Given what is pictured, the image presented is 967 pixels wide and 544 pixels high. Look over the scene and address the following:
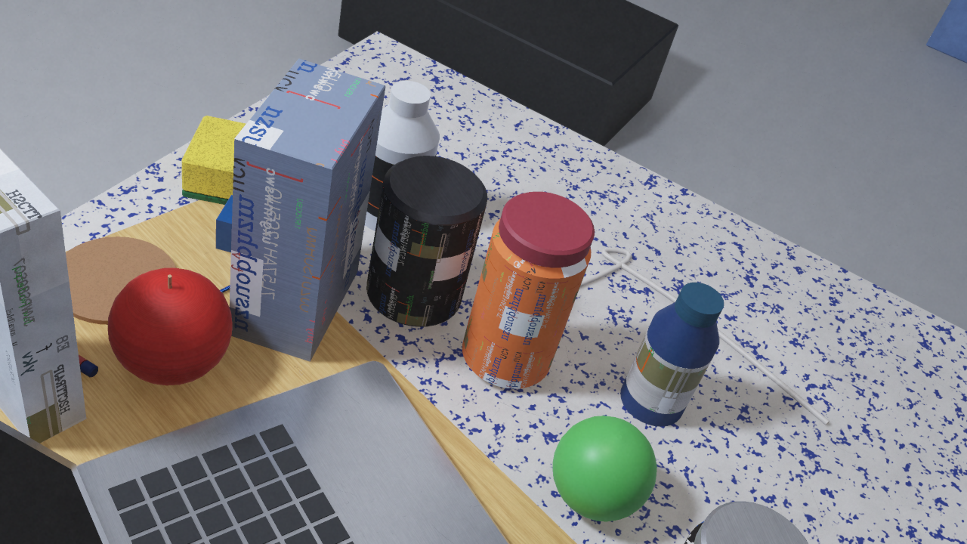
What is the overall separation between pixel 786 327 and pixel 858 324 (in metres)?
0.07

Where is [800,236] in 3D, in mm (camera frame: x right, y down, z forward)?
(657, -73, 2039)

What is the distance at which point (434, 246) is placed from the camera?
67.6 cm

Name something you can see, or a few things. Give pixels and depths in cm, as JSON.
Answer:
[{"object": "box", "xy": [301, 205], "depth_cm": 59.9}, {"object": "bottle", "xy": [673, 357], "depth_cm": 66.4}]

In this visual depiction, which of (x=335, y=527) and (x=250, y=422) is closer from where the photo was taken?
(x=335, y=527)

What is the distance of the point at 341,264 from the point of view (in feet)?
2.26

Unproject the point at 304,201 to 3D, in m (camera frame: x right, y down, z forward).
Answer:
(-0.108, -0.043, 0.596)

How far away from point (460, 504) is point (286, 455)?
0.11 meters

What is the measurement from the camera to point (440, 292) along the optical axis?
71.1 centimetres

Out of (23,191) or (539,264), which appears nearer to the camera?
(23,191)

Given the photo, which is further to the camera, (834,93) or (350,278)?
(834,93)

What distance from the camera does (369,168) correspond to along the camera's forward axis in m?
0.68

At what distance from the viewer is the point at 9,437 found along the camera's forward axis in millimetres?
522

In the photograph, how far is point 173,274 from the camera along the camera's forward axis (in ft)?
2.07

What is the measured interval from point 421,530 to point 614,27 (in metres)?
1.69

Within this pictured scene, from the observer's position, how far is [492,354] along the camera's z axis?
68.4cm

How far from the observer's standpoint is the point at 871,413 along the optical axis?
76.5 cm

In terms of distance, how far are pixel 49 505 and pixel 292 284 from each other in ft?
0.66
